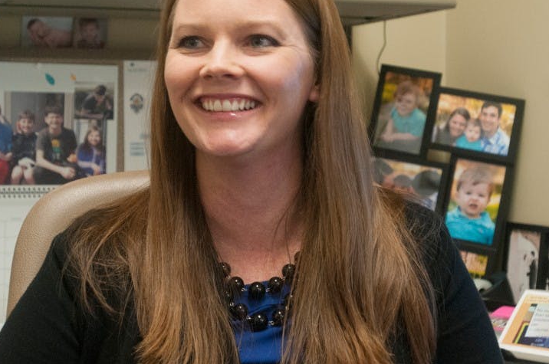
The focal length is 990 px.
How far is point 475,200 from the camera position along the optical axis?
2.31 metres

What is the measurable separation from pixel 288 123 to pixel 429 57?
1.36 metres

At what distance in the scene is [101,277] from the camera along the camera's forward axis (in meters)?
1.25

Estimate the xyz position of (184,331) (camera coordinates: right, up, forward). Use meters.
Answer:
(-0.11, -0.18, 1.22)

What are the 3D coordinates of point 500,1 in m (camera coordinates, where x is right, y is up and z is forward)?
(0.53, 0.43, 2.34)

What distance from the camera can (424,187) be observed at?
2353mm

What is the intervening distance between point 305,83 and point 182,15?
0.59 ft

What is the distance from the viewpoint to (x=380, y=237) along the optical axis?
4.39 ft

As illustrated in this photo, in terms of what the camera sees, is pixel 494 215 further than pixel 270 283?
Yes

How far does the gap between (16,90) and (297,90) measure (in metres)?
1.06

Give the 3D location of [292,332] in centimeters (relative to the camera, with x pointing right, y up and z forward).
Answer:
(2, -19, 124)

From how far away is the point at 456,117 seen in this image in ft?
7.67

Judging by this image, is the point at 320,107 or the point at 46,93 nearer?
the point at 320,107

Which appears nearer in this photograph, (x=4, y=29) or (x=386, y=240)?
(x=386, y=240)

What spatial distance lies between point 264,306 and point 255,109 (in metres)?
0.25

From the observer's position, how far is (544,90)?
221cm

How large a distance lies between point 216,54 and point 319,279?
319 millimetres

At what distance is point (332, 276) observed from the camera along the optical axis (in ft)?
4.21

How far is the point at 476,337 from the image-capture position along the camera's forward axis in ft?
4.32

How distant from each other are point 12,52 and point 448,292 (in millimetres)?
1212

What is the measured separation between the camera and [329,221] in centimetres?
131
